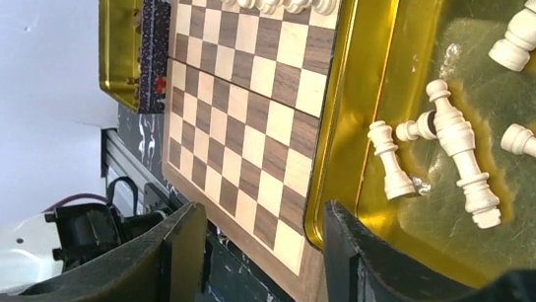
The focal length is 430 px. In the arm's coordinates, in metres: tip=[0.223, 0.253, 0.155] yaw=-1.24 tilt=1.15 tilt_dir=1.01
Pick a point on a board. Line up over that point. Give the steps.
Board: at (252, 57)
Where the gripper would land: (458, 181)
Offset right in the image ~ -0.175 m
Offset up in the image ~ 0.083 m
Image right, in the arm's axes = (cos(yaw), sin(yaw)) = (cos(-1.24), sin(-1.24)) = (0.325, -0.946)
Image up, in the arm's axes = (-sin(yaw), cos(yaw)) = (0.946, 0.325)
Move = offset right * image right + offset up * image up = -0.175 * (0.325, -0.946) + 0.083 * (0.946, 0.325) = (0.022, 0.193) m
New position = tip + move = (0.223, 0.253) + (0.022, 0.193) = (0.245, 0.446) m
Length of the move = sqrt(0.022**2 + 0.193**2) = 0.194 m
Lined up already (within 0.02 m)? 0.194 >= 0.02, so no
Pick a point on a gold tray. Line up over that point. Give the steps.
Gold tray: at (432, 0)
Where the gripper would land: (458, 181)
Offset right in the image ~ -0.024 m
Offset up in the image ~ 0.098 m
Image right, in the arm's axes = (cos(yaw), sin(yaw)) = (cos(-1.24), sin(-1.24)) = (0.325, -0.946)
Image up, in the arm's axes = (-sin(yaw), cos(yaw)) = (0.946, 0.325)
Move = offset right * image right + offset up * image up = -0.024 * (0.325, -0.946) + 0.098 * (0.946, 0.325) = (0.085, 0.055) m
New position = tip + move = (0.223, 0.253) + (0.085, 0.055) = (0.308, 0.308) m
Length of the move = sqrt(0.085**2 + 0.055**2) = 0.101 m
Lined up already (within 0.02 m)? 0.101 >= 0.02, so no
